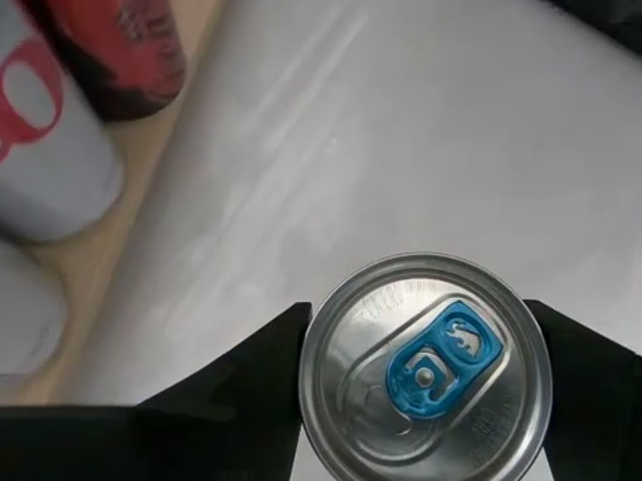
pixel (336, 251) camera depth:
27.6 cm
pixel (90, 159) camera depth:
18.2 cm
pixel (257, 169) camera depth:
28.8 cm
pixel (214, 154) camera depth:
28.8 cm
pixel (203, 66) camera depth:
30.7 cm
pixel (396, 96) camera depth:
31.9 cm
